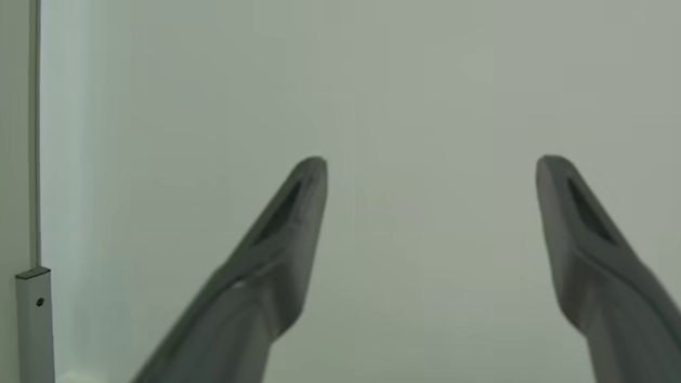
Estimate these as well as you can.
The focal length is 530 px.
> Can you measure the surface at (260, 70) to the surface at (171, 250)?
That's roughly 27.6 centimetres.
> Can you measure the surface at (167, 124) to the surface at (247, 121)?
That's roughly 10.8 centimetres.
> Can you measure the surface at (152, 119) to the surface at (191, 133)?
That's roughly 5.1 centimetres.
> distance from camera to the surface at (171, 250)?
Approximately 76.2 centimetres.
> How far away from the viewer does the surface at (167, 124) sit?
I'd estimate 70.9 centimetres.
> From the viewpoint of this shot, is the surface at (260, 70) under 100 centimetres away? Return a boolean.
True
